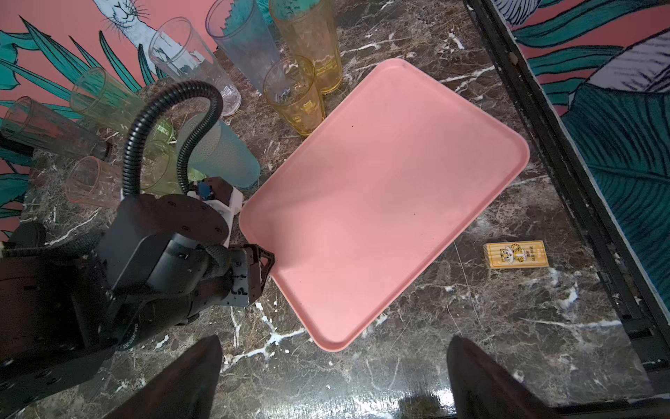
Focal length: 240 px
From the camera's view, which way would the small yellow card at pixel <522, 254> have to be slid to move it away from the gripper, right or left? right
If this photo were printed on thin paper and viewed from the back against a light, which side would the frosted teal tumbler at pixel <222, 157> be on, left or right? right
Between the claim that the small yellow card at pixel <522, 254> is further left than the frosted teal tumbler at pixel <222, 157> and the claim that the frosted teal tumbler at pixel <222, 157> is further left than the small yellow card at pixel <522, 254>, which is correct, the second claim or the first claim? the second claim
Reading the picture as a north-up map, is the frosted teal tumbler at pixel <222, 157> further south than the small yellow card at pixel <522, 254>? no
